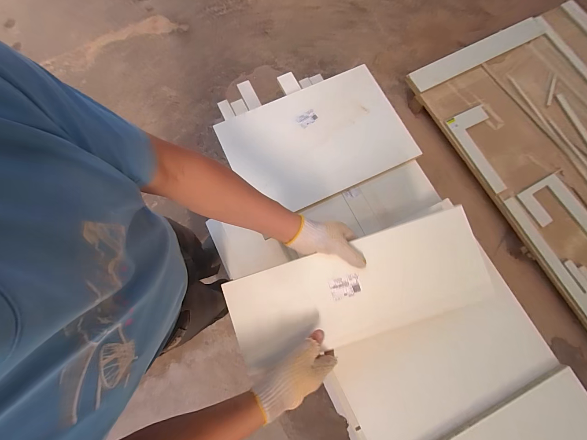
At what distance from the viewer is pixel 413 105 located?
5.337ft

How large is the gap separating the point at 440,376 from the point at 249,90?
1.04 m

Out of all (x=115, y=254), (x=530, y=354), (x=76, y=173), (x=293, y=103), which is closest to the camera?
(x=76, y=173)

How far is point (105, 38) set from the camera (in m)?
1.81

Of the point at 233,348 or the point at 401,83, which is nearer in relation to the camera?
the point at 233,348

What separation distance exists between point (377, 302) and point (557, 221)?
4.471 ft

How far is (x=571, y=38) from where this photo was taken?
5.052 feet

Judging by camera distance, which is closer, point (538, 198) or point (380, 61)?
point (538, 198)

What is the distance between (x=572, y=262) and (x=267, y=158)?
1492mm

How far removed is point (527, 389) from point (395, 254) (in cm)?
41.0

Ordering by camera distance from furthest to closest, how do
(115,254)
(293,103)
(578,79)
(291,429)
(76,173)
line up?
(578,79) → (291,429) → (293,103) → (115,254) → (76,173)

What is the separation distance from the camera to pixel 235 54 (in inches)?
69.62

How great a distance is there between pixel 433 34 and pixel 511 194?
1160 millimetres

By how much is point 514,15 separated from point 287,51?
137.8 centimetres

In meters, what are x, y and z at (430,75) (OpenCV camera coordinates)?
(0.765, -0.803, 1.515)

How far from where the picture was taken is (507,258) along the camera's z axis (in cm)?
139.5

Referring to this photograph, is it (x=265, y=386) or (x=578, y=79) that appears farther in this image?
(x=578, y=79)

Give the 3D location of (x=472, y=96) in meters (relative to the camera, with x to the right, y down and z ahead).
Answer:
(0.982, -0.677, 1.491)

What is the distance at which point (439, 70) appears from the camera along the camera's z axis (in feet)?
5.01

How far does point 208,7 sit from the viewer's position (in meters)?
1.86

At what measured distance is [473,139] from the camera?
140.5 centimetres

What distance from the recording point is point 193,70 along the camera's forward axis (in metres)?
1.72

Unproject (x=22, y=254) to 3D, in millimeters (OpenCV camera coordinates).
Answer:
(-178, 22, 179)
